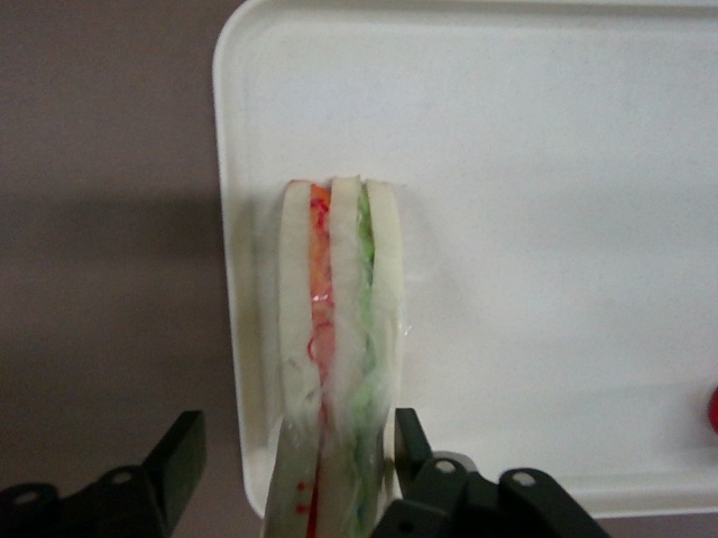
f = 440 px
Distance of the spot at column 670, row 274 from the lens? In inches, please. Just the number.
9.0
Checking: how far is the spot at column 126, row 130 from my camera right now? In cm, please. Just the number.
19.6
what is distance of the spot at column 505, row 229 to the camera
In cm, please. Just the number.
21.8
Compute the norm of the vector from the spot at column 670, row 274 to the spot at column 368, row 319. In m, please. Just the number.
0.183
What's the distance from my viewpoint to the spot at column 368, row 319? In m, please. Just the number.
0.145
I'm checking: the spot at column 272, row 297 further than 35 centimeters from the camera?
No
